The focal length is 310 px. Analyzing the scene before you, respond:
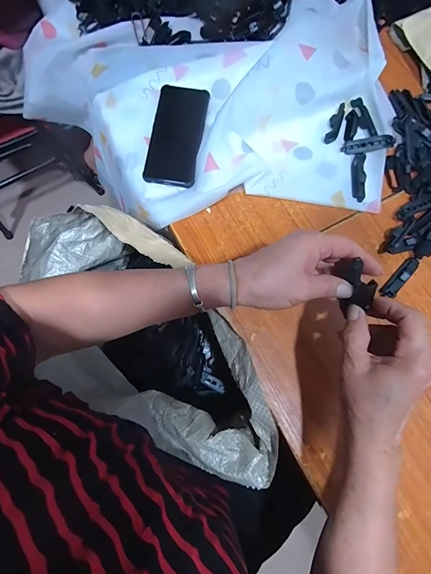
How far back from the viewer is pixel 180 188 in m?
0.457

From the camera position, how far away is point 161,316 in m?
0.313

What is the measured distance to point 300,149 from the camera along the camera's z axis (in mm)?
475

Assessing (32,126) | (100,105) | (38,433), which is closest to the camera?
(38,433)

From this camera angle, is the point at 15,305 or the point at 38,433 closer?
the point at 38,433

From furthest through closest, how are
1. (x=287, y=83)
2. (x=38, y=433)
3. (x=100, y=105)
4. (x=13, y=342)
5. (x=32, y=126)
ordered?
(x=32, y=126) → (x=100, y=105) → (x=287, y=83) → (x=13, y=342) → (x=38, y=433)

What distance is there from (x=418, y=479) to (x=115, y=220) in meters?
0.482

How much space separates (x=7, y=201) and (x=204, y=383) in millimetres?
996

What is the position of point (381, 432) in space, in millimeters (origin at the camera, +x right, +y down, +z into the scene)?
(139, 123, 263)

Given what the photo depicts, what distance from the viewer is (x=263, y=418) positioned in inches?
13.45

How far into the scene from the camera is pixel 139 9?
506mm

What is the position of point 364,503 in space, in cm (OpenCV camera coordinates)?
(12.5, 18.2, 26.3)

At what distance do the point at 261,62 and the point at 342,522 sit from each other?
54.1 centimetres

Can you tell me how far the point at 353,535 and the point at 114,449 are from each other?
214 mm

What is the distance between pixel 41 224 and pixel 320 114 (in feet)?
1.438

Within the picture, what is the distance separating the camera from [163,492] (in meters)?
0.270

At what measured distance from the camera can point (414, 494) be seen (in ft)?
1.187

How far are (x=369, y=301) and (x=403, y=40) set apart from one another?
19.72 inches

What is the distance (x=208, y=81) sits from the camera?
48.1cm

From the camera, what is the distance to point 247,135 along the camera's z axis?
46.3 centimetres

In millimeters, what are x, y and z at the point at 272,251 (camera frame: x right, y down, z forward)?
(53, -32, 288)

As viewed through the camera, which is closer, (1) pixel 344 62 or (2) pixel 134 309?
(2) pixel 134 309
